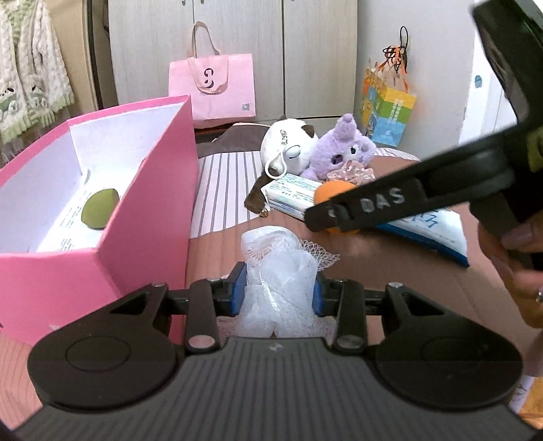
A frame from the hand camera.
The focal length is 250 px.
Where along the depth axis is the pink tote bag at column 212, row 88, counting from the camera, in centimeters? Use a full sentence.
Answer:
The pink tote bag at column 212, row 88 lies at roughly 79.5 centimeters from the camera.
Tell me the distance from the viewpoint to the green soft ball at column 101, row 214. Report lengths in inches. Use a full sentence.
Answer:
The camera is separated from the green soft ball at column 101, row 214 by 8.6 inches.
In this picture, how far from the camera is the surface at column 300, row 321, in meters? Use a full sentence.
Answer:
Seen from the camera, the surface at column 300, row 321 lies at a depth of 0.122 meters.
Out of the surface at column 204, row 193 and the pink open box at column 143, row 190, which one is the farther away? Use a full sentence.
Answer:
In this photo, of the surface at column 204, row 193 and the pink open box at column 143, row 190, the more distant one is the surface at column 204, row 193.
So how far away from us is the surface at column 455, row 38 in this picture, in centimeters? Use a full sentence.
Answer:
In this image, the depth of the surface at column 455, row 38 is roughly 41.8 centimeters.
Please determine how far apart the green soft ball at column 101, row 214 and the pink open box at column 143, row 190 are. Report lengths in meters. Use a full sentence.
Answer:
Between the green soft ball at column 101, row 214 and the pink open box at column 143, row 190, the distance is 0.153 meters.
